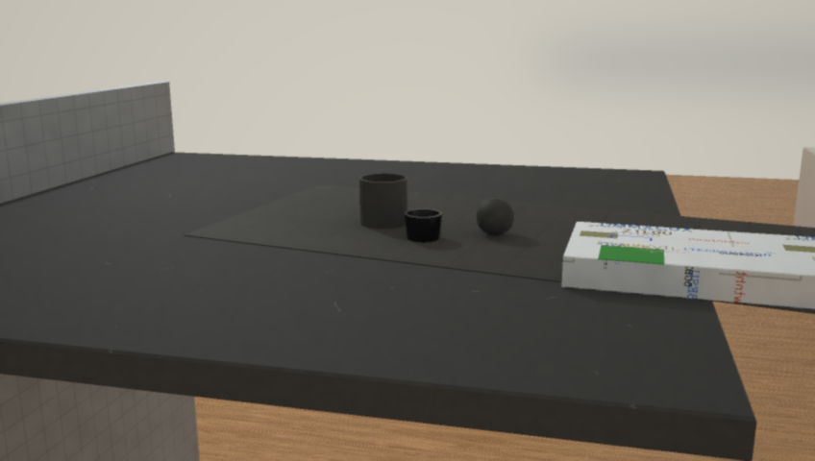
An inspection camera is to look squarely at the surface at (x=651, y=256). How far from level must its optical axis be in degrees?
90°
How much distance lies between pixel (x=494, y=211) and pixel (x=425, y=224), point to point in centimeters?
7.3 cm
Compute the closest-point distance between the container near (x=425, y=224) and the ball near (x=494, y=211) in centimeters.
3.8 cm
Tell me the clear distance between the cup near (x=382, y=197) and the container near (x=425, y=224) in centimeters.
3.2 cm
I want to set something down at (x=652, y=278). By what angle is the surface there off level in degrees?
90°
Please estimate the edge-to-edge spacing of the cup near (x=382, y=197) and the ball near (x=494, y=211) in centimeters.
8.3 cm
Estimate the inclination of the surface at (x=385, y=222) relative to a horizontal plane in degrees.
90°
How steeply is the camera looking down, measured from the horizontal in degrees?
15°
